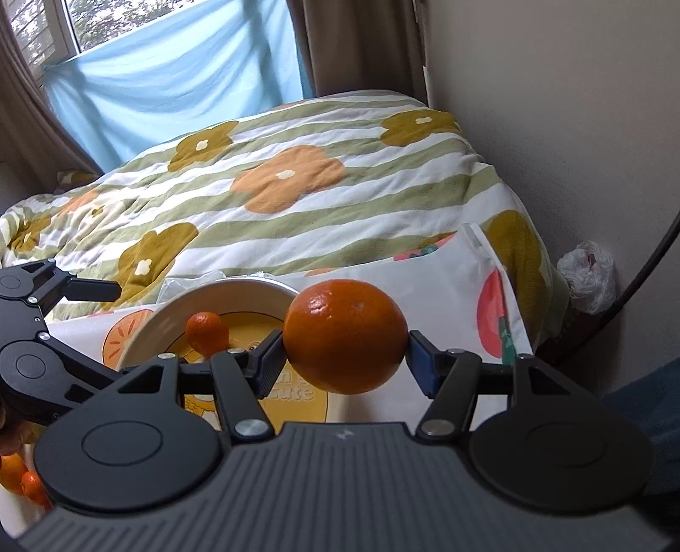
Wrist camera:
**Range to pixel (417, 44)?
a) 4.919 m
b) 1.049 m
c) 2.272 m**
b

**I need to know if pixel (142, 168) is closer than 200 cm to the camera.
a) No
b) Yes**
b

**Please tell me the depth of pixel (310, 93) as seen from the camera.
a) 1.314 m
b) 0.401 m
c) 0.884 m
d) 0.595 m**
a

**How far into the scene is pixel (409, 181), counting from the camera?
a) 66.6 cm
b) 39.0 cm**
a

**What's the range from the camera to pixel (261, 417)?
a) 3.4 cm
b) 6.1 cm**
b

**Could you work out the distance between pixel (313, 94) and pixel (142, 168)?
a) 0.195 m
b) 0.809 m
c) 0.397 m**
b

